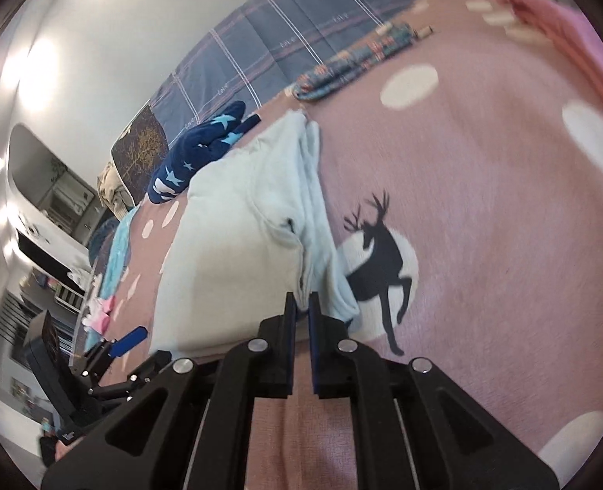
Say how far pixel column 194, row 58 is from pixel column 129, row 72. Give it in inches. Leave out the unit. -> 20
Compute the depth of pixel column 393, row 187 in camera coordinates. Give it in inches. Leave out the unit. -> 6
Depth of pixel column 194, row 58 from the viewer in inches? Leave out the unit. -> 33
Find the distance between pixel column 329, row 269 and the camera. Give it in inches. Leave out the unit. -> 6
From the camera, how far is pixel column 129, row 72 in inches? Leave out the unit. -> 35
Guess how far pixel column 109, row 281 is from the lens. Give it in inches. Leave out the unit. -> 27
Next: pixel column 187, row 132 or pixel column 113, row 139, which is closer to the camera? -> pixel column 187, row 132
